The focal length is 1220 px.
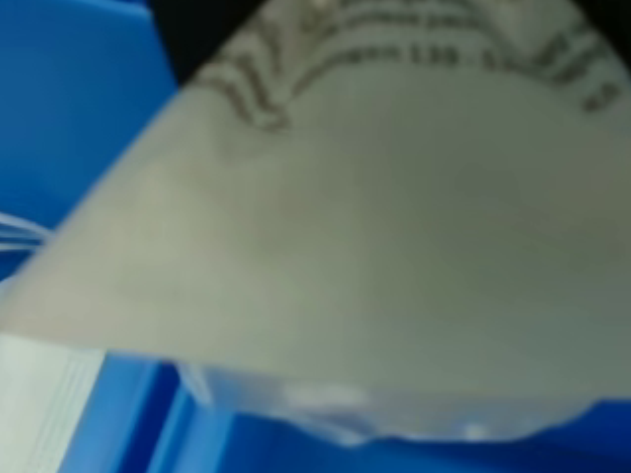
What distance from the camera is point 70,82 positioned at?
0.983 feet

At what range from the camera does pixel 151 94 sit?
0.30 metres

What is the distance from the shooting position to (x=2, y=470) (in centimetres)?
31.9

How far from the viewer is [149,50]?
0.28m

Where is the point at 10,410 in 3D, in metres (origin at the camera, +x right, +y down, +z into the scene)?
(-0.081, 0.047, 0.329)

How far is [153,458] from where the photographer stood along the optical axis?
0.683 ft

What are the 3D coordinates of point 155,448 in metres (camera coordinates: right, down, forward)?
(-0.028, 0.038, 0.217)

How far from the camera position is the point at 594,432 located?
34.0cm

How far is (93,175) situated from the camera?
0.33 m

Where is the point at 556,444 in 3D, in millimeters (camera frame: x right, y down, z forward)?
(70, 61, 351)

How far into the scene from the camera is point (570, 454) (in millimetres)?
351

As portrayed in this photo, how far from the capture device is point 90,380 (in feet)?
1.11
